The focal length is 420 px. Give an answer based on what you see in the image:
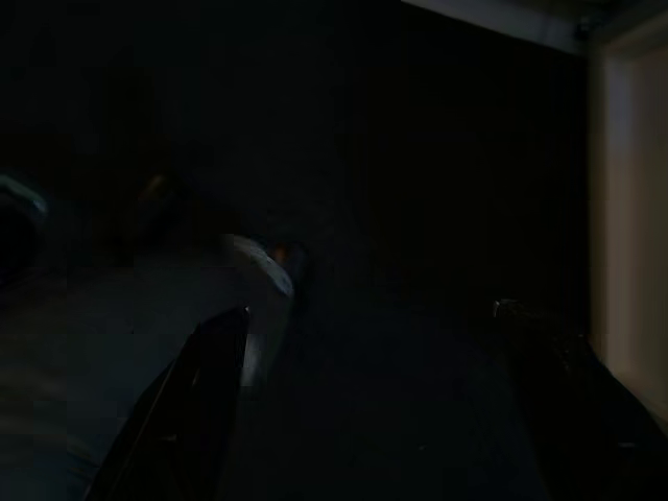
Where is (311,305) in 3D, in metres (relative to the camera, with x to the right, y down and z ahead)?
(-0.034, 0.097, 0.685)

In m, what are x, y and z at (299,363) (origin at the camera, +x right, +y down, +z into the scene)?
(-0.055, 0.194, 0.688)

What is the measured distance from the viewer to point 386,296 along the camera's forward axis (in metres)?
0.71

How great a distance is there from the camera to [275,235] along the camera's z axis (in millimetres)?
671

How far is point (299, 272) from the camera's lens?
0.68 metres

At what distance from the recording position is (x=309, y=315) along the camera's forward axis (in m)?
0.69

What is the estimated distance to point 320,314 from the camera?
691 millimetres

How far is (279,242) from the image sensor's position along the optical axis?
2.212 ft

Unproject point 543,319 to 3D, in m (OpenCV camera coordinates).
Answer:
(0.046, 0.016, 0.091)

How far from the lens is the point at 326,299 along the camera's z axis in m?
0.70

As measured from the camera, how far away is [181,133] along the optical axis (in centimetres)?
65.0

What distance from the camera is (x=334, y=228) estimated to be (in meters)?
0.69
